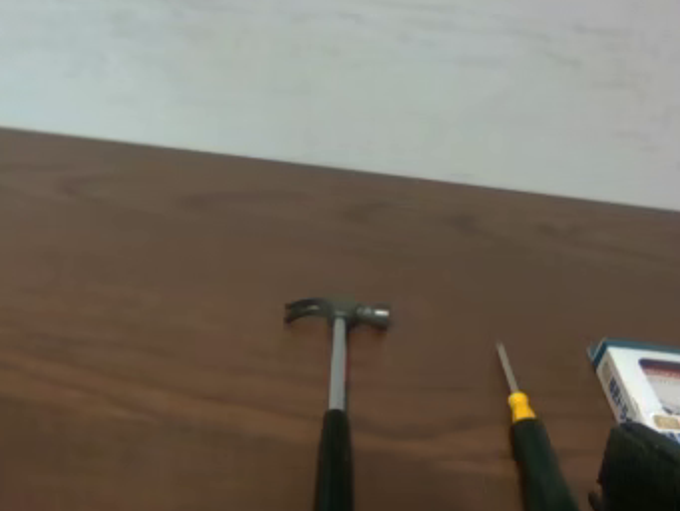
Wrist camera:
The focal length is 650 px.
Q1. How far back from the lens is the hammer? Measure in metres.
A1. Estimated at 0.410 metres.

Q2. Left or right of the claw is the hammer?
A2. Easy: right.

